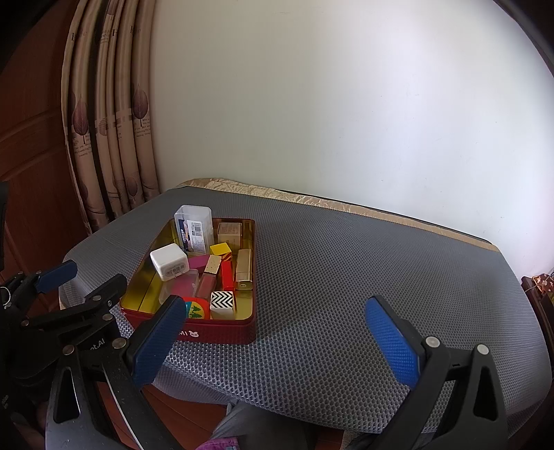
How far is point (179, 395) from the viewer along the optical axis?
0.311 m

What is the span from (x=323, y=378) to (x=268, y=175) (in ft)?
2.039

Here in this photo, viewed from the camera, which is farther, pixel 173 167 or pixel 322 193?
pixel 173 167

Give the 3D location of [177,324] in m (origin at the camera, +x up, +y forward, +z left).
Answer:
(-0.050, 0.091, 0.050)

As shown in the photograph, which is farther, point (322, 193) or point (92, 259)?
point (322, 193)

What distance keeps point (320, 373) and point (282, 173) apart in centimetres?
59.5

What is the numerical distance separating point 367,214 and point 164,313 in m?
0.575

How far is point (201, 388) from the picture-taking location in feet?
0.952

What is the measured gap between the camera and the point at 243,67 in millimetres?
551

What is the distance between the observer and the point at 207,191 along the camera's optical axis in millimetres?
675

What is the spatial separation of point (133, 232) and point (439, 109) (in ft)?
2.890

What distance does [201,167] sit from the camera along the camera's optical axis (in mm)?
787

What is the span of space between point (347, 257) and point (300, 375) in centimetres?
24.8

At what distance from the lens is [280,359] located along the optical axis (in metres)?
0.218

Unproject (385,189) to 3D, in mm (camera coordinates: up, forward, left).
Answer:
(112, 588, -331)

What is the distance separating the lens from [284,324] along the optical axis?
26.4cm

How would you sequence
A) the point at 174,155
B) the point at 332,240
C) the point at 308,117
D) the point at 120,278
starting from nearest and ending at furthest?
the point at 120,278 → the point at 332,240 → the point at 308,117 → the point at 174,155

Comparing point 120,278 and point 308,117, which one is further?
point 308,117

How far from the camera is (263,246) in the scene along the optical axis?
42.2cm

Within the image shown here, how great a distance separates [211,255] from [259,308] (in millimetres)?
114

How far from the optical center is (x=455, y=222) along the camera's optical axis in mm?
529

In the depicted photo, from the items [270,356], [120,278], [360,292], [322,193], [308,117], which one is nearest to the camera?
[120,278]

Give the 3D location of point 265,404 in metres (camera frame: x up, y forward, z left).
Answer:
(-0.192, 0.170, 0.012)
